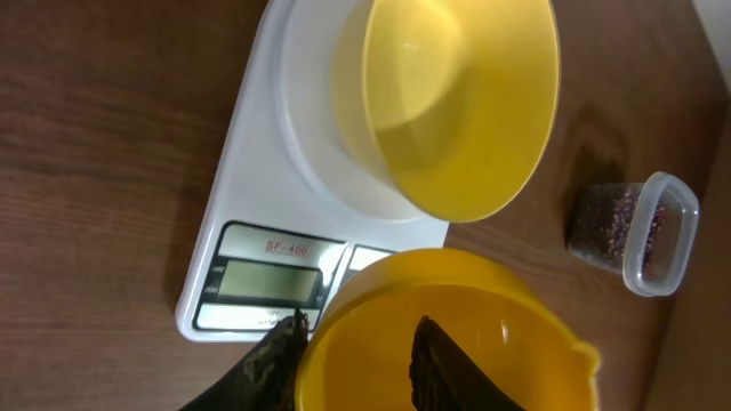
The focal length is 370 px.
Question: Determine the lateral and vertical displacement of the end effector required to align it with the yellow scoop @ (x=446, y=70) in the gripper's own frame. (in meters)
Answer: 0.044 m right, 0.050 m up

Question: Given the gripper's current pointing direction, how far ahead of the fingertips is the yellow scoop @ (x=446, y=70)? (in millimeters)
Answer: about 141 mm

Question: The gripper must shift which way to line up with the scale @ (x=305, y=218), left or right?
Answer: left

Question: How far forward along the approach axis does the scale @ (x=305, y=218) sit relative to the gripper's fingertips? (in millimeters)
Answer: about 95 mm

